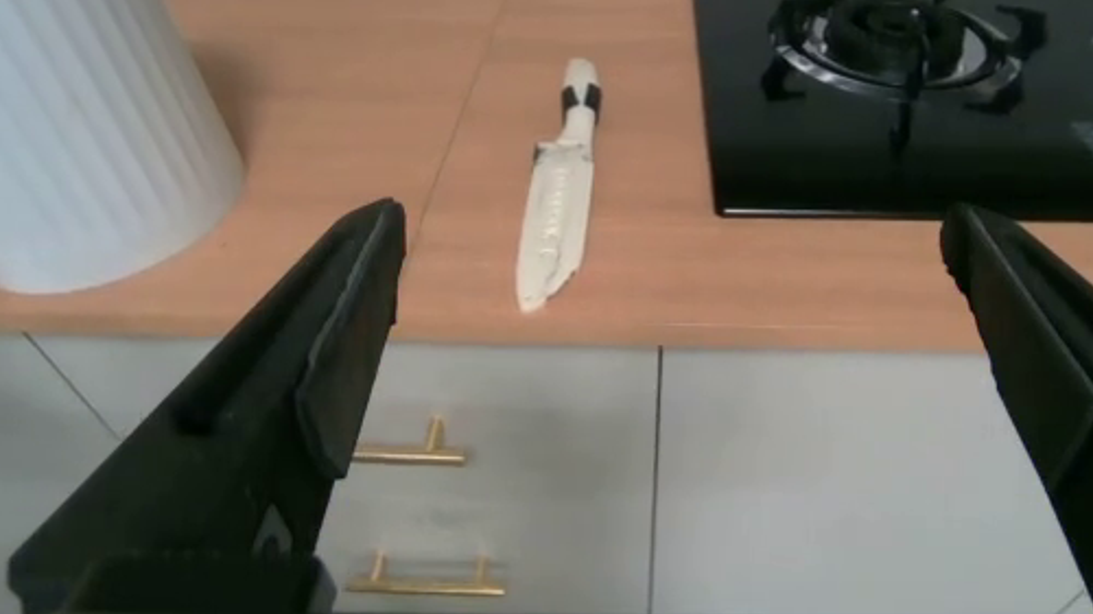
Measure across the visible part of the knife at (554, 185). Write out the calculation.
Actual span ≈ 4.0 cm
Edge pixels: (533, 182), (591, 191)
Apparent span = √((591 - 533)² + (191 - 182)²) = 59 px
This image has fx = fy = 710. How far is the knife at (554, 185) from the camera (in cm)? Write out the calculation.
Depth = focal length · actual span / apparent span = 710 · 4.0 / 59 = 48.1 cm
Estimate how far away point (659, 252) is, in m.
0.44
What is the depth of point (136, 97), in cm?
39.4
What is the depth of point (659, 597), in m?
0.73
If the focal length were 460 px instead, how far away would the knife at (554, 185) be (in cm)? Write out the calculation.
Depth = focal length · actual span / apparent span = 460 · 4.0 / 59 = 31.2 cm
